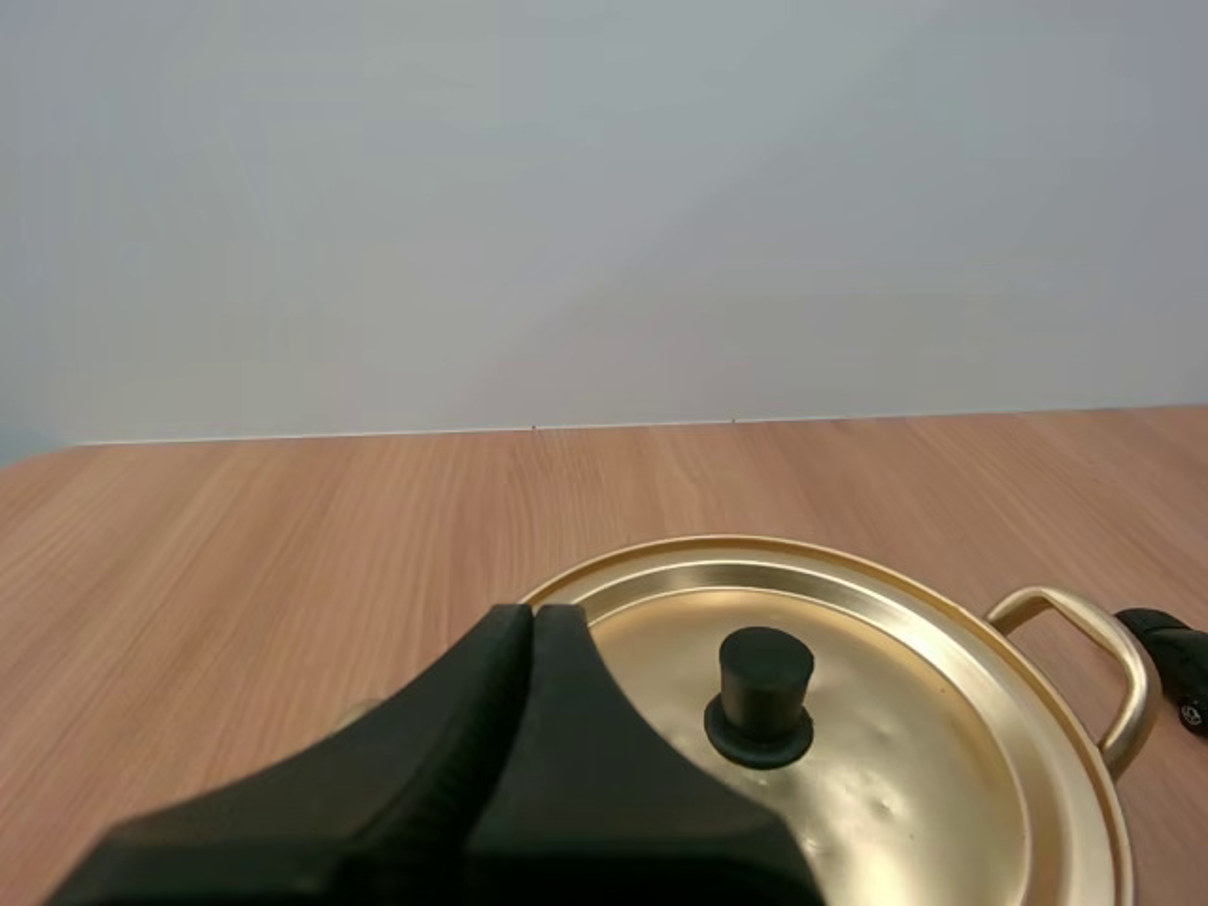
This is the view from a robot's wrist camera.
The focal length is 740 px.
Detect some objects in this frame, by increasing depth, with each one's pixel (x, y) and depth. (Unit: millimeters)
- black plastic object: [757, 718], 175 mm
- gold pot with lid: [931, 763], 186 mm

